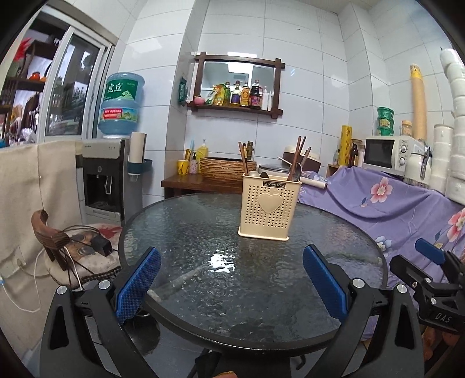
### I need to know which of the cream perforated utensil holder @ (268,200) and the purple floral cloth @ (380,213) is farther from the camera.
The purple floral cloth

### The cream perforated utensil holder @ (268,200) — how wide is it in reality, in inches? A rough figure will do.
5 inches

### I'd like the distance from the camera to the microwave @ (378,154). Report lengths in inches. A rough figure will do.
35 inches

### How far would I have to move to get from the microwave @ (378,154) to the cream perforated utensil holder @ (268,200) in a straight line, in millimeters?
1066 millimeters

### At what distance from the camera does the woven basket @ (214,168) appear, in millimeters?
1074 millimeters

